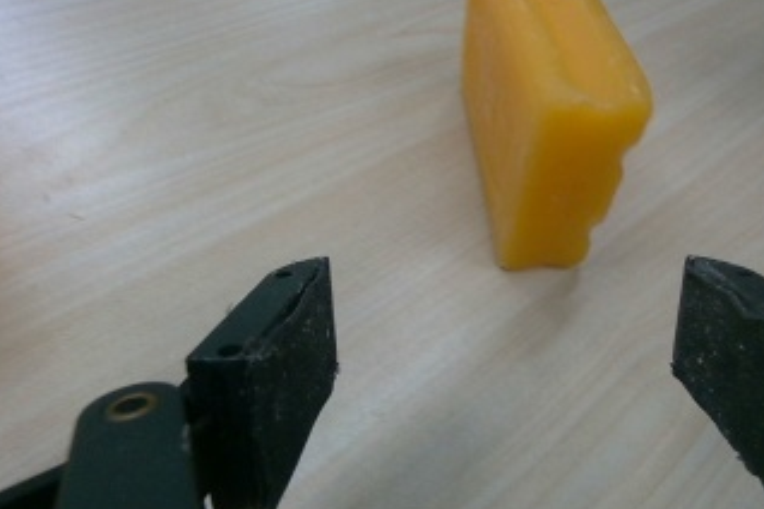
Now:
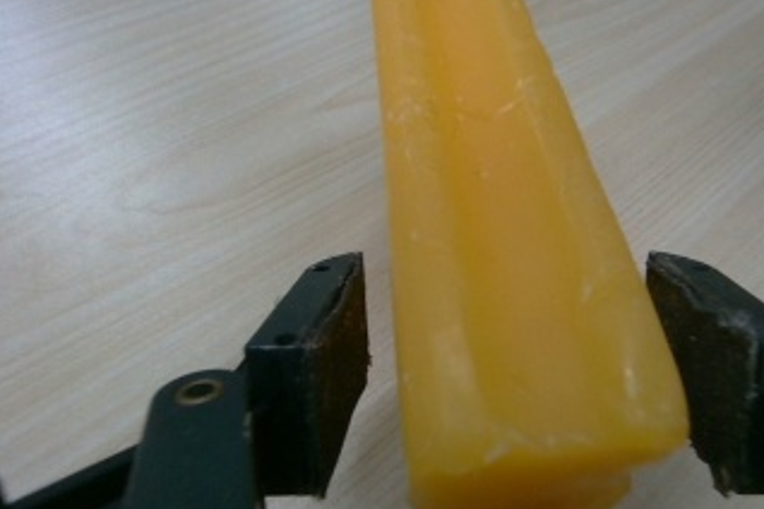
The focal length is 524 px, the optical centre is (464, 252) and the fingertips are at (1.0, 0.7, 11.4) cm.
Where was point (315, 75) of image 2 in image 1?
[393, 12]
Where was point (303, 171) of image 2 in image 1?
[389, 73]
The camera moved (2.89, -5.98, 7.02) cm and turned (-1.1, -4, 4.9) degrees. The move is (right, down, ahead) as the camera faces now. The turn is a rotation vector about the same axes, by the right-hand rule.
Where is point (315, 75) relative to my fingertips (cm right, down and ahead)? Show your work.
Match in image 1: (393, 12)
Lens distortion: small
With the camera's turn undone = (393, 12) rotated by (1.1, 4, -4.9) degrees = (409, 7)
Disparity in x = 409 - 315 = 94 px
Pixels from centre = 409 - 464 = -55 px
Depth = (focal length * move right - pixels from centre * move ahead) / disparity = (524 * 2.89 - (-55) * 7.02) / 94 = (1514.36 - (-386.1)) / 94 = 1900.46 / 94 = 20.2 cm
Right of the camera = (x - centre x) * depth / focal length = (315 - 464) * 20.2 / 524 = -5.7 cm
Down from the camera = (y - centre y) * depth / focal length = (75 - 252) * 20.2 / 524 = -6.8 cm
From the fingertips = (right, down, depth) - fingertips = (-5.7, -6.8, 20.2) - (1.0, 0.7, 11.4) = (-6.7, -7.5, 8.8) cm
Between the fingers? no
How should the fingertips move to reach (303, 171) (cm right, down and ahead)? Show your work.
Match in image 1: (389, 73)
Lens distortion: small
With the camera's turn undone = (389, 73) rotated by (1.1, 4, -4.9) degrees = (410, 69)
Disparity in x = 410 - 303 = 107 px
Pixels from centre = 410 - 464 = -54 px
Depth = (focal length * move right - pixels from centre * move ahead) / disparity = (524 * 2.89 - (-54) * 7.02) / 107 = (1514.36 - (-379.08)) / 107 = 1893.44 / 107 = 17.7 cm
Right of the camera = (x - centre x) * depth / focal length = (303 - 464) * 17.7 / 524 = -5.4 cm
Down from the camera = (y - centre y) * depth / focal length = (171 - 252) * 17.7 / 524 = -2.7 cm
From the fingertips = (right, down, depth) - fingertips = (-5.4, -2.7, 17.7) - (1.0, 0.7, 11.4) = (-6.4, -3.4, 6.3) cm
Between the fingers? no
